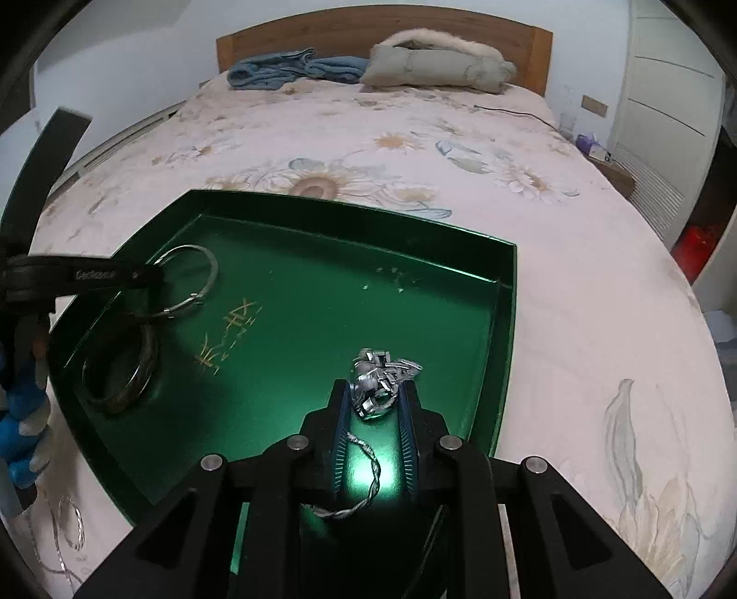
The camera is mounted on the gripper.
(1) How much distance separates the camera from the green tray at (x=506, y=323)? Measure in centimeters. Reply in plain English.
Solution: The camera depth at the green tray at (x=506, y=323) is 12.7 centimeters.
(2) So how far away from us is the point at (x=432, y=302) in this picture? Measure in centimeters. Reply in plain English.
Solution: The image puts the point at (x=432, y=302) at a depth of 16.8 centimeters.
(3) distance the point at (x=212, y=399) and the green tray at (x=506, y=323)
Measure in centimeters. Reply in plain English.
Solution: Measured in 3D, the distance from the point at (x=212, y=399) to the green tray at (x=506, y=323) is 15.4 centimeters.
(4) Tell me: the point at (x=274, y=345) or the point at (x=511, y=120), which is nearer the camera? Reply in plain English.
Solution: Of the point at (x=274, y=345) and the point at (x=511, y=120), the camera is closer to the point at (x=274, y=345).
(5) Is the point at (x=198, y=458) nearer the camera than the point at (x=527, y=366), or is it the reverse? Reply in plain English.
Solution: Of the point at (x=198, y=458) and the point at (x=527, y=366), the one in front from the camera's view is the point at (x=198, y=458).
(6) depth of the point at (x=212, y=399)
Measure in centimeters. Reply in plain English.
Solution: The distance between the camera and the point at (x=212, y=399) comes out to 12.6 centimeters.
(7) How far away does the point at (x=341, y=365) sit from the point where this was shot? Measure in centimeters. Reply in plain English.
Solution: The z-distance from the camera to the point at (x=341, y=365) is 14.2 centimeters.
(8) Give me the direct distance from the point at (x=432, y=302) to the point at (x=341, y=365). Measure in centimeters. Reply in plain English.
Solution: The actual distance between the point at (x=432, y=302) and the point at (x=341, y=365) is close to 6.6 centimeters.
